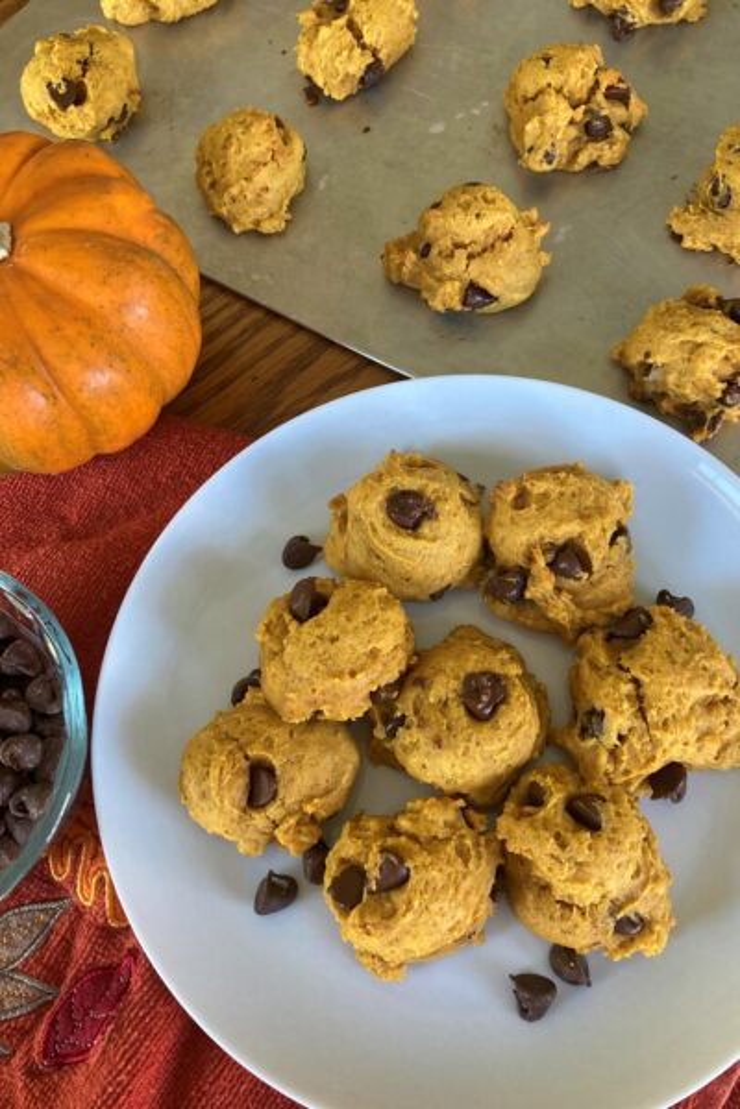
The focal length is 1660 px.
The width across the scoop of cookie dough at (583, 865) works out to 5.1 centimeters.
